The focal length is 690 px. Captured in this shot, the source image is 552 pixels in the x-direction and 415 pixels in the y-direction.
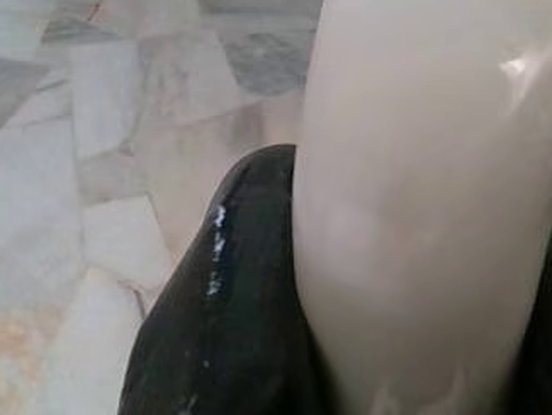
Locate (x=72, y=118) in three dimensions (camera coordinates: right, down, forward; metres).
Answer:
(-0.357, -0.158, 1.225)

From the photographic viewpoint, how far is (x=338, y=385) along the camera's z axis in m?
0.065

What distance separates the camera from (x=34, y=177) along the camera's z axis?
1120 millimetres

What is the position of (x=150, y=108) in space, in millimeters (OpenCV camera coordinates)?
(-223, -179, 1240)

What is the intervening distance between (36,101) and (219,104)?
33.2 centimetres

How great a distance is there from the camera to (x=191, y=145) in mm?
1168

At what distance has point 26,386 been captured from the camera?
2.840 ft

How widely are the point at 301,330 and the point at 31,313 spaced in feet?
3.101

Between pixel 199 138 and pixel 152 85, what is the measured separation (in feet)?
0.595

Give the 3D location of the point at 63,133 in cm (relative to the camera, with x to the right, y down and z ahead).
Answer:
(-36.3, -12.8, 119.6)

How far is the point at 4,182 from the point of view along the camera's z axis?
1113 mm

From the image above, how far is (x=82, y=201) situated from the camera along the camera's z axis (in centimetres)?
108.1

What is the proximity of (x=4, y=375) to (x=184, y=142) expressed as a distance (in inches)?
18.53

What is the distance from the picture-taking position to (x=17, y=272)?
98.7 centimetres

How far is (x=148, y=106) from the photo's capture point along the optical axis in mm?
1244

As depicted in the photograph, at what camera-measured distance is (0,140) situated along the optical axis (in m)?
1.186
